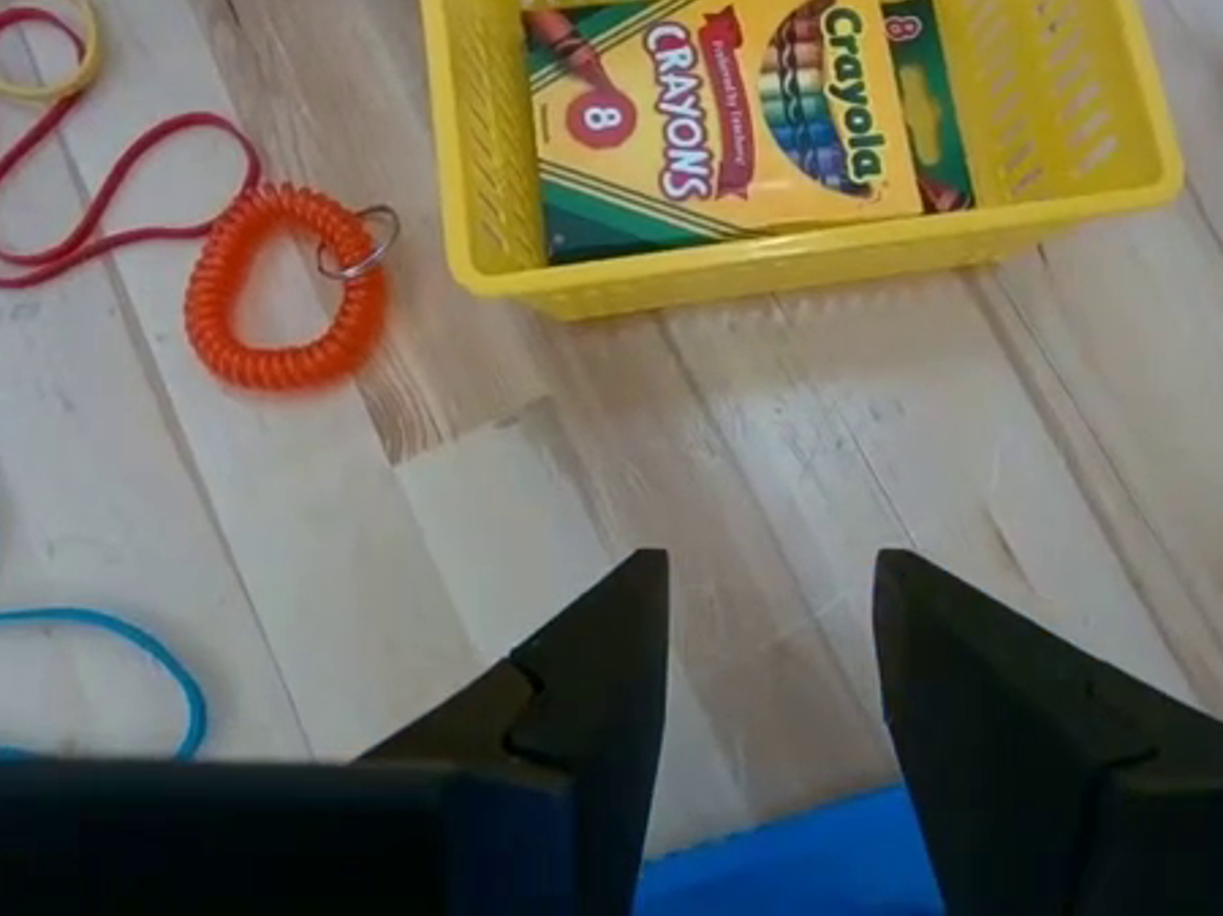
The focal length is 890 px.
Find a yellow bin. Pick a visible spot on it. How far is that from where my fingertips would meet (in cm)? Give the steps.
Where the fingertips would meet: pixel (775, 585), depth ≈ 10.9 cm
Yellow bin: pixel (1058, 93), depth ≈ 21.2 cm
Ahead = object depth - fingertip depth = 21.2 - 10.9 = 10.3 cm
Right of the fingertips ≈ 7.9 cm
Down from the fingertips ≈ -10.1 cm
Distance = sqrt(ahead^2 + right^2 + down^2) = sqrt(10.3^2 + 7.9^2 + (-10.1)^2) = 16.4 cm
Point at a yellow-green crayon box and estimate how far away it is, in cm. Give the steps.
Pixel: (716, 99)
Opposite edges: (536, 139), (897, 89)
Apparent span = sqrt((897 - 536)^2 + (139 - 89)^2) = 364 px
Real span ≈ 9.6 cm
Distance = focal length * real span / apparent span = 890 * 9.6 / 364 = 23.5 cm
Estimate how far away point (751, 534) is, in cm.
22.3
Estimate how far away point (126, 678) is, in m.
0.210
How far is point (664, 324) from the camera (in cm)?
23.3
